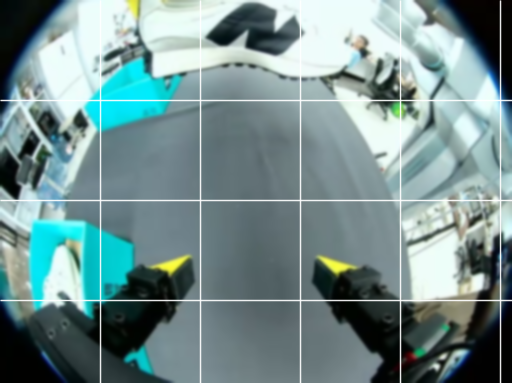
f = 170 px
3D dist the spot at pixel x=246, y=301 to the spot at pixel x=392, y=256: 36.0cm
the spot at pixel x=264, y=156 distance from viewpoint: 38.3cm
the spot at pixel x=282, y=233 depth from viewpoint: 30.7cm
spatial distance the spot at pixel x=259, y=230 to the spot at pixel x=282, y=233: 4.4cm
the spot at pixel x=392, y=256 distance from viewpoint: 29.5cm
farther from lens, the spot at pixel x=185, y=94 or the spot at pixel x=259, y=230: the spot at pixel x=185, y=94
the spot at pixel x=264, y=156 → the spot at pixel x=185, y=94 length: 39.7cm
